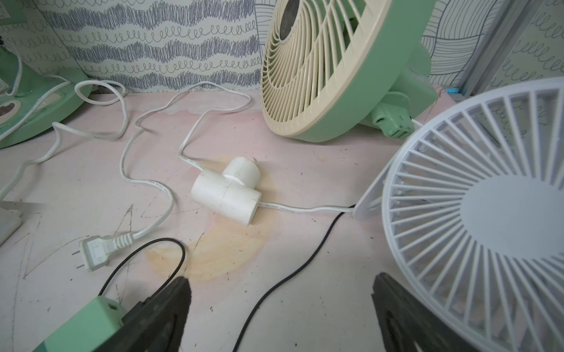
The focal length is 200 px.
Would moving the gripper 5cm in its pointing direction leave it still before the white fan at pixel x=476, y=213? No
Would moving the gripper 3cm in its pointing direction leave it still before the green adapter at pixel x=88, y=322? No
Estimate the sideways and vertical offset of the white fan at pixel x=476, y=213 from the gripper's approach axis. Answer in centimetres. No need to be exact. 11 right, 2 up
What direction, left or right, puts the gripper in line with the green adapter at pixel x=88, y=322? left
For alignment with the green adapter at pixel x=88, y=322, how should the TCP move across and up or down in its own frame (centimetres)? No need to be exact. 13 left, 6 down
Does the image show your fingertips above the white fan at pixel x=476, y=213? No
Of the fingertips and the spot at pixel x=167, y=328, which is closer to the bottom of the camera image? The spot at pixel x=167, y=328
